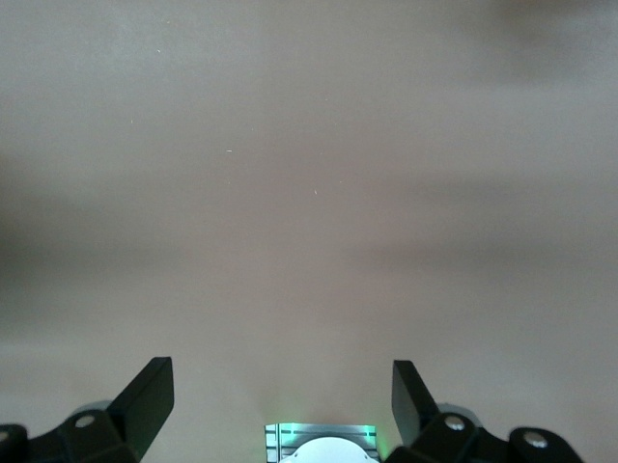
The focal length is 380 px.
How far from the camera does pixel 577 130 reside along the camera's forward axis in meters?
0.478

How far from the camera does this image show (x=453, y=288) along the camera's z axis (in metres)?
0.562

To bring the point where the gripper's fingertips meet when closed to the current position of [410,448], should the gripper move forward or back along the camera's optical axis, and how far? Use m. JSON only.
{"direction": "back", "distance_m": 0.073}

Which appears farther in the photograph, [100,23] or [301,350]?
[301,350]

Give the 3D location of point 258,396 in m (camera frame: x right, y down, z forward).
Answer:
(-0.092, 0.285, 0.647)

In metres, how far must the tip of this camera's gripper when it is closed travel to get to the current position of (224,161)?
0.389

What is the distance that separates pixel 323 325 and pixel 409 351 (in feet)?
0.489

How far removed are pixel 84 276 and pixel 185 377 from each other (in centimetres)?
23.5

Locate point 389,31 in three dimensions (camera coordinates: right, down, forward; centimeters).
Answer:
(9.4, -24.2, 44.4)

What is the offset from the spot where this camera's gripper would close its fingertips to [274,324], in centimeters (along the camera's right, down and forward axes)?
(-4.7, 8.6, 42.9)

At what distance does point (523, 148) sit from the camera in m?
0.487

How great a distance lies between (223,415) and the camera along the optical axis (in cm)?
66.5

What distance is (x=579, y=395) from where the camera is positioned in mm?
624

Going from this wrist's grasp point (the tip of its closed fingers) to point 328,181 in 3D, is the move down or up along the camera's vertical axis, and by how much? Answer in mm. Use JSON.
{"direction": "up", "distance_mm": 129}

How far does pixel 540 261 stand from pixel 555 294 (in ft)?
0.212

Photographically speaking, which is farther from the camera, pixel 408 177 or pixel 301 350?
pixel 301 350

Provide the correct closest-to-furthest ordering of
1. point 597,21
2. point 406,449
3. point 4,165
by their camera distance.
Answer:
point 406,449, point 597,21, point 4,165

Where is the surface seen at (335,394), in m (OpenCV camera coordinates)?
(0.041, 0.277, 0.640)

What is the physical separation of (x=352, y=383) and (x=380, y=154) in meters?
0.384

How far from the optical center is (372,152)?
1.621 feet

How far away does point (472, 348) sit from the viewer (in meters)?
0.598

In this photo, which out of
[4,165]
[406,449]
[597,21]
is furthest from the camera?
[4,165]

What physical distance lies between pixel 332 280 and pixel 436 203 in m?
0.187

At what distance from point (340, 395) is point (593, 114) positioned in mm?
558

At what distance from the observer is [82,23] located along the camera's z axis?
0.451 m

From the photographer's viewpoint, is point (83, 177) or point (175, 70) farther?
point (83, 177)

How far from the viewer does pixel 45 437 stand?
0.107 meters
